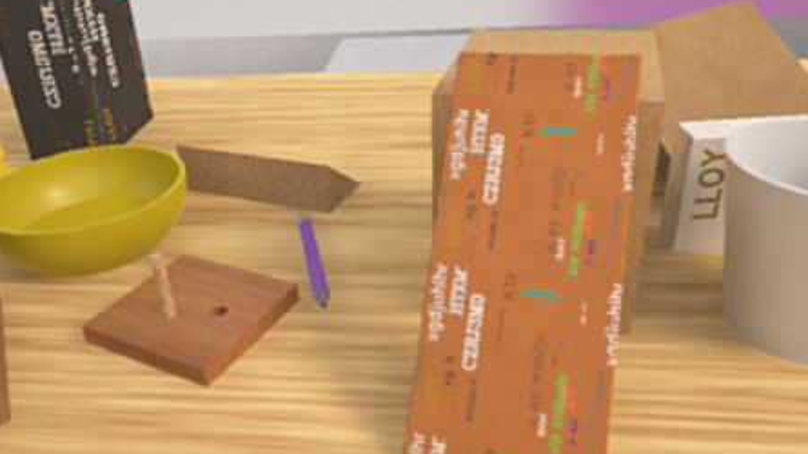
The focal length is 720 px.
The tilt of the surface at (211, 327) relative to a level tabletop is 0°.
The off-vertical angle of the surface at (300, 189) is 0°.
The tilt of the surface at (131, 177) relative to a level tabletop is 65°.
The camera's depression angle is 29°.
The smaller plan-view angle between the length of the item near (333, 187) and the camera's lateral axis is 22°.
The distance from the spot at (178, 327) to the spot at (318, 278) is 7.2 centimetres.
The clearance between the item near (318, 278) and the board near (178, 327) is 0.7 centimetres.
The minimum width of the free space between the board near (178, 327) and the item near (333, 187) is 8.2 centimetres.
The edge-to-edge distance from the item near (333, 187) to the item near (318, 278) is 1.5 centimetres.
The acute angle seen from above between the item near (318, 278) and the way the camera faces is 12°.
